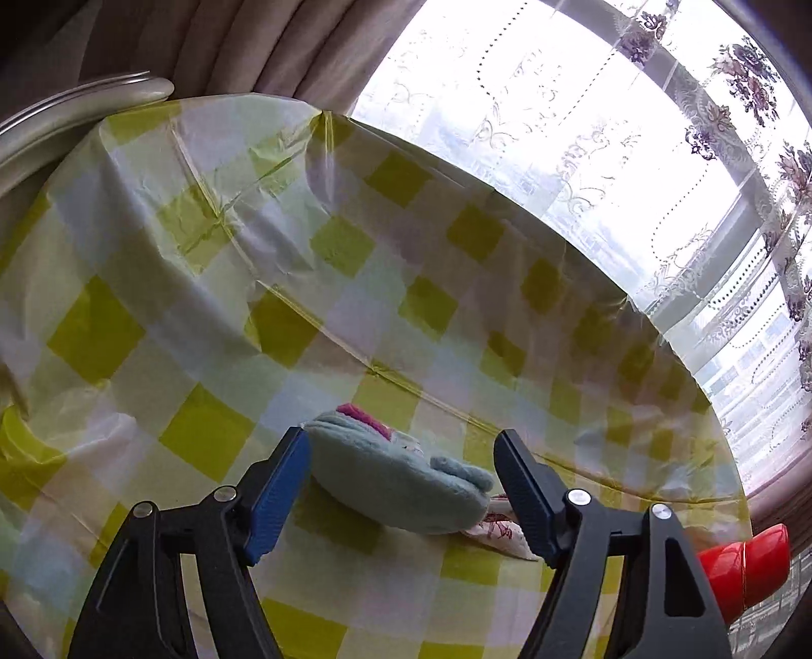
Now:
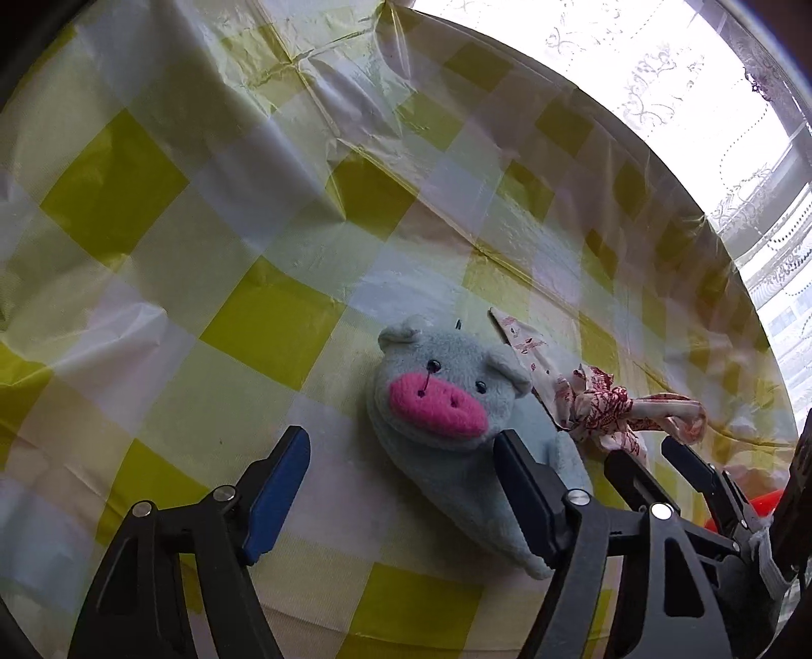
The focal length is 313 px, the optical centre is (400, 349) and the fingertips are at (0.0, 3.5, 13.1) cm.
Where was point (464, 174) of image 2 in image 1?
[367, 298]
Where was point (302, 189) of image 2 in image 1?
[225, 331]
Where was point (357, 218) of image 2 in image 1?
[270, 350]
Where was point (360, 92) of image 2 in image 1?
[278, 230]
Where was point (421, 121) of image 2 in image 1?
[335, 248]
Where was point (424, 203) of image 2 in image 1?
[324, 333]
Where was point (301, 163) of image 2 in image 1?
[224, 310]
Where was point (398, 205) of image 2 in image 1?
[304, 336]
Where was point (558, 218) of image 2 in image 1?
[460, 326]
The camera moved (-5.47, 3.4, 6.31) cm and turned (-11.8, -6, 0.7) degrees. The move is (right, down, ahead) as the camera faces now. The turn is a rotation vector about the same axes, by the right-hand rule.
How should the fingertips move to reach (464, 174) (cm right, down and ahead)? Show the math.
In image 1: (367, 298)
Lens distortion: too large to triangulate
Depth ~ 22.7 cm
Right of the camera ~ 5.4 cm
Down from the camera ~ -14.6 cm
From the fingertips = (right, down, depth) - fingertips = (5.4, -14.6, 22.7) - (0.0, 3.5, 13.1) = (5.4, -18.1, 9.6) cm
Between the fingers? no
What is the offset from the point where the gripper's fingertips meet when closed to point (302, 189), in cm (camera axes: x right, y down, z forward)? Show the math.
In image 1: (225, 331)
Lens distortion: too large to triangulate
Depth ~ 15.5 cm
Right of the camera ~ -5.5 cm
Down from the camera ~ -9.1 cm
From the fingertips = (right, down, depth) - fingertips = (-5.5, -9.1, 15.5) - (0.0, 3.5, 13.1) = (-5.5, -12.6, 2.4) cm
Between the fingers? no
